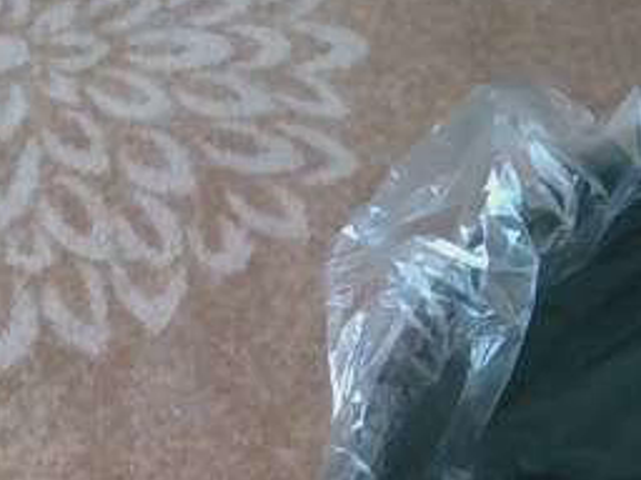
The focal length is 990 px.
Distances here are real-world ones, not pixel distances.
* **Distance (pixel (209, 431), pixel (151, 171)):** 17.0 centimeters
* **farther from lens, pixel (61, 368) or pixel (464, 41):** Pixel (464, 41)
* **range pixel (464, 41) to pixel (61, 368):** 35.2 centimeters
